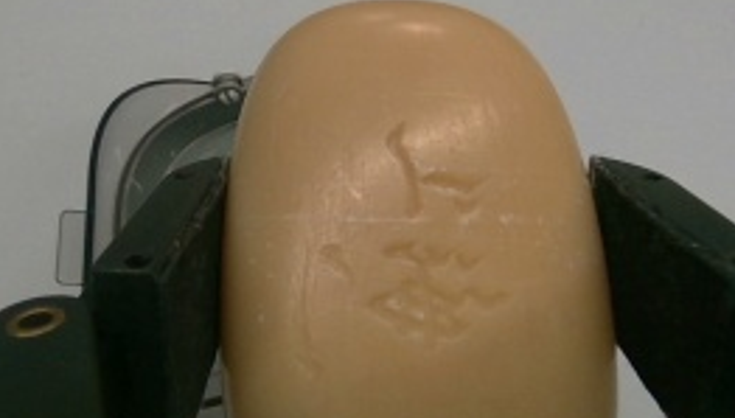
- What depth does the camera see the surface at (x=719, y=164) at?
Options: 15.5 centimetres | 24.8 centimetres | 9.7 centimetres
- 24.8 centimetres
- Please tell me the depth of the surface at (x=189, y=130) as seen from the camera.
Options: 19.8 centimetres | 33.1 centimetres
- 19.8 centimetres
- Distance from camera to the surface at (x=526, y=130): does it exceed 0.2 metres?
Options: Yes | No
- No
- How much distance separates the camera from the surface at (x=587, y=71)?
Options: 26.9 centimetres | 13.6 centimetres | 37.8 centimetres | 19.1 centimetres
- 26.9 centimetres
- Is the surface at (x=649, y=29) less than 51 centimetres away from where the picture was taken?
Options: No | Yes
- Yes
